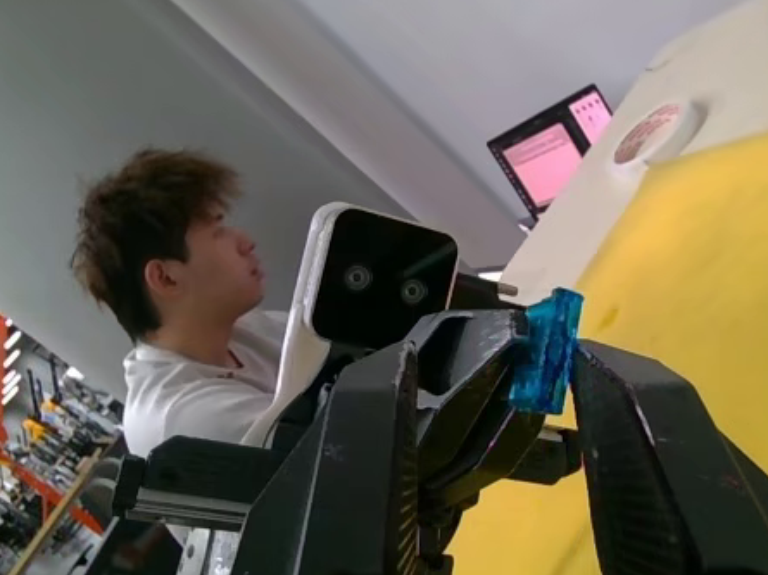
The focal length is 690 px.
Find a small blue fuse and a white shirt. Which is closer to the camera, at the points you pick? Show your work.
Small blue fuse: at (544, 349), depth ≈ 10.6 cm
White shirt: at (190, 385), depth ≈ 84.9 cm
Compare the depths: 10.6 < 84.9
Closer: small blue fuse
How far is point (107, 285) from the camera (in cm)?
87.8
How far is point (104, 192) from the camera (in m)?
0.867
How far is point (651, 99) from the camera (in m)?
0.803
